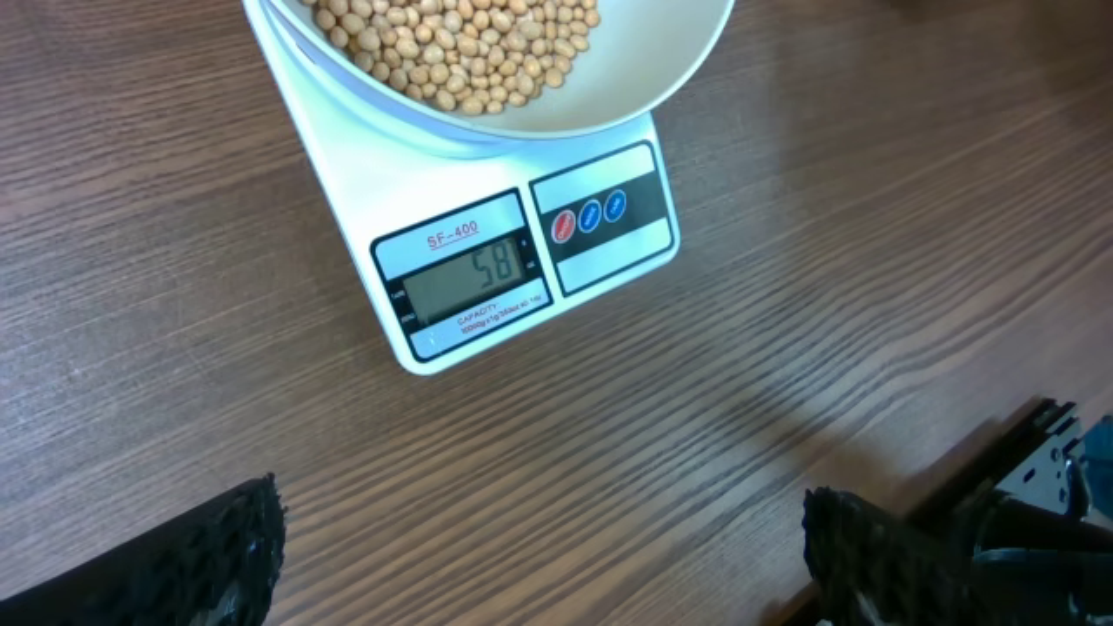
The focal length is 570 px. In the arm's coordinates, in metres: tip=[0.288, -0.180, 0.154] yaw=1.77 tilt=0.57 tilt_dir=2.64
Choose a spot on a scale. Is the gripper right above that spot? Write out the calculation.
Scale: at (496, 232)
Where the gripper would land: (409, 379)
Gap right in the picture ≈ 0.033 m
Gap up in the picture ≈ 0.065 m
Picture right, in the arm's axes = (cos(yaw), sin(yaw)) = (cos(1.77), sin(1.77)) = (-0.198, 0.980)
Picture up, in the arm's axes = (-sin(yaw), cos(yaw)) = (-0.980, -0.198)
Move = gap right * picture right + gap up * picture up = 0.033 * (-0.198, 0.980) + 0.065 * (-0.980, -0.198) = (-0.070, 0.019) m
Goal = tip + move = (0.288, -0.180) + (-0.070, 0.019) = (0.218, -0.161) m
Distance to move = sqrt((-0.070)^2 + 0.019^2) = 0.073 m
Lined up (within 0.02 m)? 0.073 >= 0.02, so no
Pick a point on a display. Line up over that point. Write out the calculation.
Display: at (458, 284)
Where the gripper would land: (409, 379)
Gap right in the picture ≈ 0.018 m
Gap up in the picture ≈ 0.041 m
Picture right, in the arm's axes = (cos(yaw), sin(yaw)) = (cos(1.77), sin(1.77)) = (-0.198, 0.980)
Picture up, in the arm's axes = (-sin(yaw), cos(yaw)) = (-0.980, -0.198)
Move = gap right * picture right + gap up * picture up = 0.018 * (-0.198, 0.980) + 0.041 * (-0.980, -0.198) = (-0.044, 0.010) m
Goal = tip + move = (0.288, -0.180) + (-0.044, 0.010) = (0.244, -0.170) m
Distance to move = sqrt((-0.044)^2 + 0.010^2) = 0.045 m
Lined up to begin with (within 0.02 m)? 0.045 >= 0.02, so no
